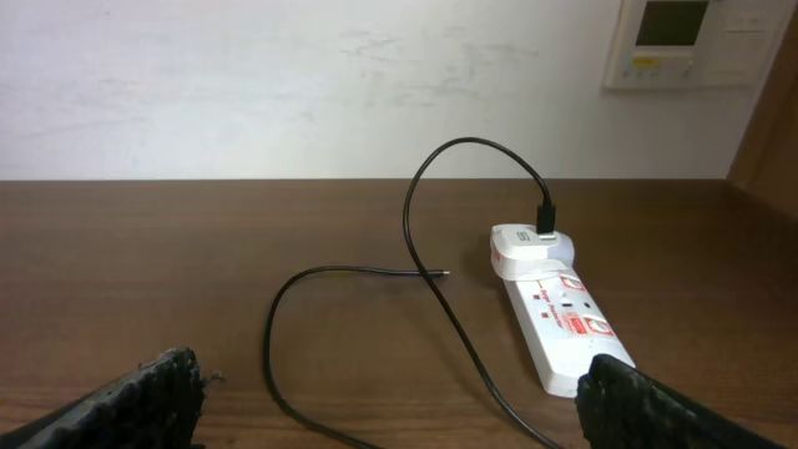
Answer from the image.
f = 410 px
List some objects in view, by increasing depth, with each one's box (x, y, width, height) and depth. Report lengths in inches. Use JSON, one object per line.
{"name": "white power strip", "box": [491, 224, 144, 174], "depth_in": 12.4}
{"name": "black USB cable", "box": [262, 137, 299, 312], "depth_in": 14.5}
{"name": "white wall thermostat", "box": [605, 0, 119, 89], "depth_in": 21.1}

